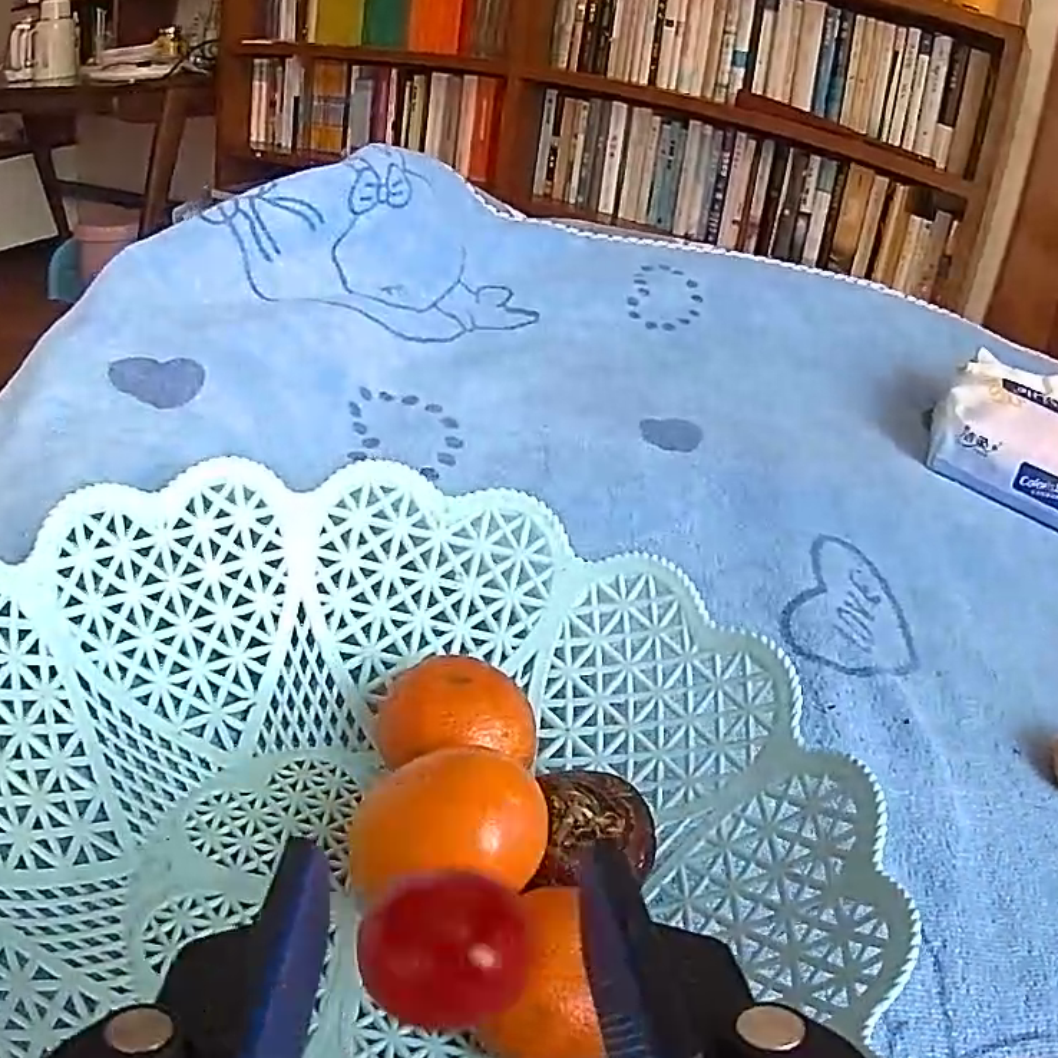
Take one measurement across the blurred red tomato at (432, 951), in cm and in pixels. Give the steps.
Actual size ≈ 2.4 cm
Opposite edges: (359, 951), (528, 951)
Size in the image = 528 - 359 = 169 px
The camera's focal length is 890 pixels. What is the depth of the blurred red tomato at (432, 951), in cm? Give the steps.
Depth = focal length × actual size / size in the image = 890 × 2.4 / 169 = 12.6 cm
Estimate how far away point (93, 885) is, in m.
0.180
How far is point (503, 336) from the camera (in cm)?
44.9
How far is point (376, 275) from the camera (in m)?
0.414
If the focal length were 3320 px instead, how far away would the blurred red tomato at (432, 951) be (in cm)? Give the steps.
Depth = focal length × actual size / size in the image = 3320 × 2.4 / 169 = 47.1 cm
